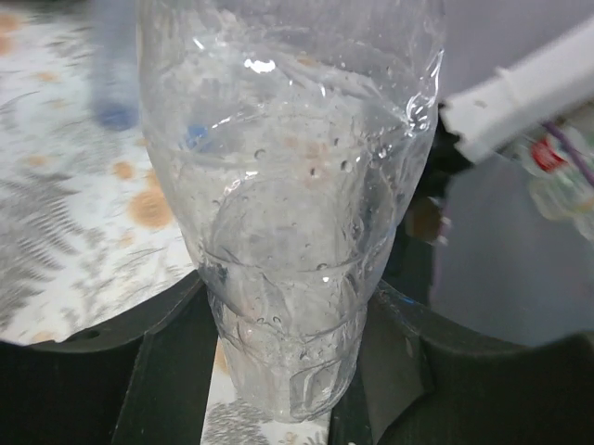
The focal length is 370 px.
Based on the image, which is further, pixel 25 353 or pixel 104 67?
pixel 104 67

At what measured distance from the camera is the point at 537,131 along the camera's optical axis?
2.269 feet

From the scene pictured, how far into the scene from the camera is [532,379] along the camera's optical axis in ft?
0.136

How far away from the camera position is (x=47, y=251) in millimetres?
329

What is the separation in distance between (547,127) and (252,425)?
699mm

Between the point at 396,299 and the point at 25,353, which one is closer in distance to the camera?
the point at 25,353

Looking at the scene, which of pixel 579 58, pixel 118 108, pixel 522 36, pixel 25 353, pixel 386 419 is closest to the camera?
pixel 25 353

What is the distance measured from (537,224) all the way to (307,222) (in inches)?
28.57

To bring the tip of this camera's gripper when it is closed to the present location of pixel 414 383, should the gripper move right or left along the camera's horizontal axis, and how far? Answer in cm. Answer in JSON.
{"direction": "right", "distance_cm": 2.6}

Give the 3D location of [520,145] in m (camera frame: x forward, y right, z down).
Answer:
(0.711, 0.455, -0.160)

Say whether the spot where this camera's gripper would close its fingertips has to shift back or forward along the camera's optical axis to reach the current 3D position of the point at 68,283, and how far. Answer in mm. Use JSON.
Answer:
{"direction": "forward", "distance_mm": 174}

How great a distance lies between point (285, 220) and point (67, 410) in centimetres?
4.6

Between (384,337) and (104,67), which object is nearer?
(384,337)

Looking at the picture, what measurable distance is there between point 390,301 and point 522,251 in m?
0.615

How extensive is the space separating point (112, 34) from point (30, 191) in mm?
168

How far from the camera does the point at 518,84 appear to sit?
1.146ft

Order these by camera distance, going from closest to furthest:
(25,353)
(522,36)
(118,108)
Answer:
1. (25,353)
2. (118,108)
3. (522,36)

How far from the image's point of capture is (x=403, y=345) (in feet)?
0.256

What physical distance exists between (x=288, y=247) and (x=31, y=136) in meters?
0.414

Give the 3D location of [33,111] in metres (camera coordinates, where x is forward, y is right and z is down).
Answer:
(0.385, -0.274, -0.122)

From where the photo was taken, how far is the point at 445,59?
2.090 ft

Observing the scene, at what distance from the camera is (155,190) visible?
39.6 centimetres

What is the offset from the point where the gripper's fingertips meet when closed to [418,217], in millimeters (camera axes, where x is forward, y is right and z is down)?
(377, 187, -30)

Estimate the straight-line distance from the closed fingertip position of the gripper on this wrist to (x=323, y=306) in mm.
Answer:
75

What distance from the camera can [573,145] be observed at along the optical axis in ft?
2.083

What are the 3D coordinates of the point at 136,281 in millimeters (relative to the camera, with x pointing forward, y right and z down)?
(347, -146, 53)

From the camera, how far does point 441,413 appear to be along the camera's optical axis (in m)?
0.061
